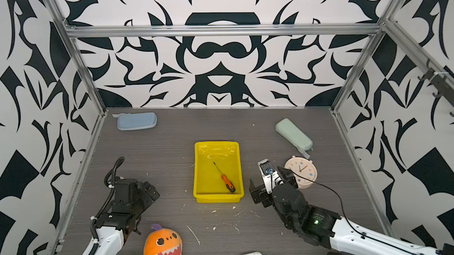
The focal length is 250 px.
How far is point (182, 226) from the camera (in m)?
0.870
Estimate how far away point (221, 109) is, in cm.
128.0
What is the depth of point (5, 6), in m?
0.697
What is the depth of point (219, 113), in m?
1.257
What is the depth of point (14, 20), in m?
0.725
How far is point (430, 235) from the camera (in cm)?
75.0
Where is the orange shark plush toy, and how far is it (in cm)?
(162, 247), 74.5 cm
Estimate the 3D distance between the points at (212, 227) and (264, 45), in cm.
74.7
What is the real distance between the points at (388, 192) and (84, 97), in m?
1.316
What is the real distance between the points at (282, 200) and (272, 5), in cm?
70.5
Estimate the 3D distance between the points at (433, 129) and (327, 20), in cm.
52.1
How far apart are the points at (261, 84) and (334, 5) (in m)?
0.415
